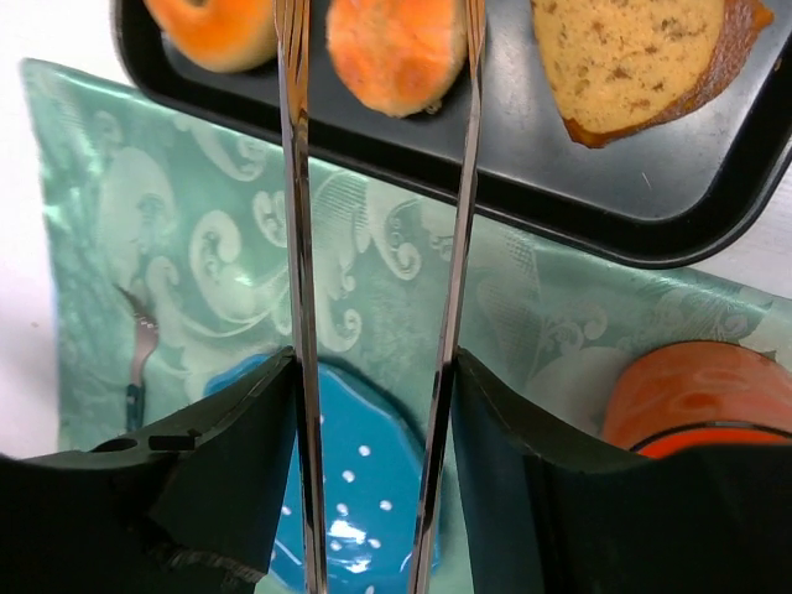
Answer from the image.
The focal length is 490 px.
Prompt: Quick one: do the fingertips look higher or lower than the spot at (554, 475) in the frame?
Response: higher

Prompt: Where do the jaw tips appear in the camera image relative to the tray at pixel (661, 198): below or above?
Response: below

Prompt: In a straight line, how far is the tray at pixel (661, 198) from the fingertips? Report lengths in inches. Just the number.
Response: 5.9

